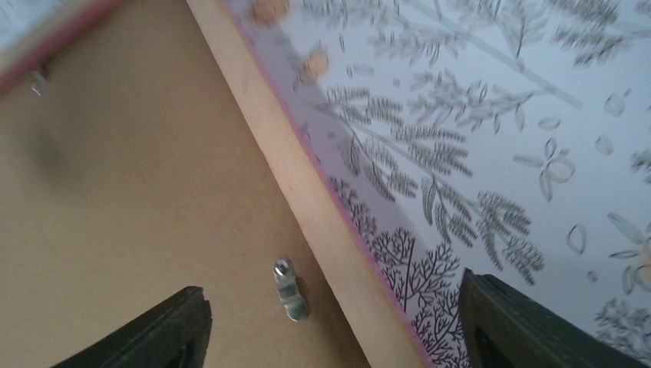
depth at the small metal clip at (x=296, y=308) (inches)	4.7
